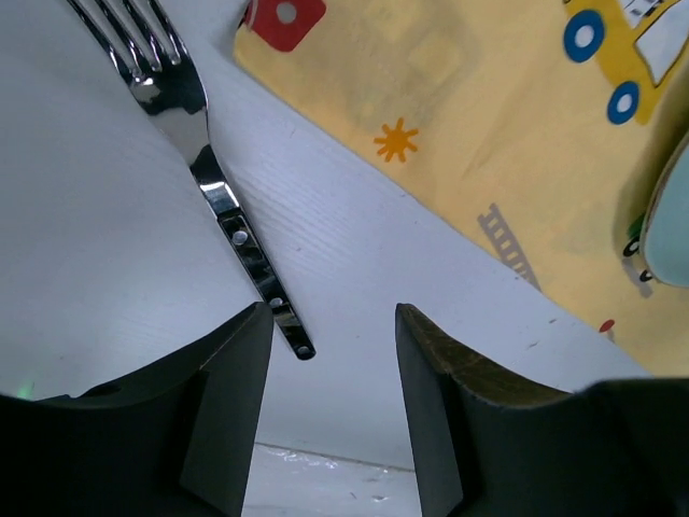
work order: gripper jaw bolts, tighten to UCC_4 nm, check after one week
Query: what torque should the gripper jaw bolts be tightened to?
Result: the gripper jaw bolts should be tightened to UCC_4 nm.
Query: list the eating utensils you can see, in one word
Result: fork
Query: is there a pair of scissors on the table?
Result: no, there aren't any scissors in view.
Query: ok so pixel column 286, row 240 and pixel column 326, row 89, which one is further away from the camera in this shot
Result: Pixel column 286, row 240
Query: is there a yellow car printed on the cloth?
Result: yes, there is
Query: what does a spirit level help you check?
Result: it helps you check whether a surface is perfectly horizontal or vertical.
